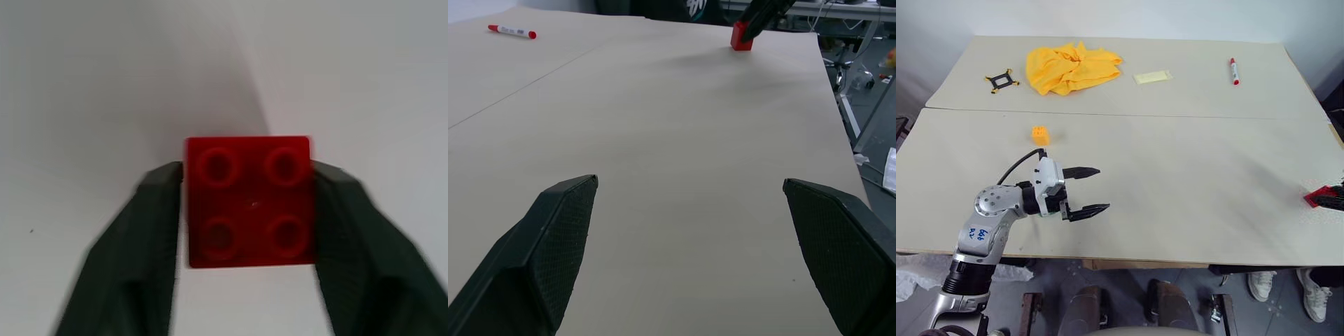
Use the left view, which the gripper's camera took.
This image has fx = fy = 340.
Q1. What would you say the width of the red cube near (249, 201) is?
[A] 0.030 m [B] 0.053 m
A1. [A]

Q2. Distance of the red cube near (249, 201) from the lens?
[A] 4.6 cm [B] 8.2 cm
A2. [B]

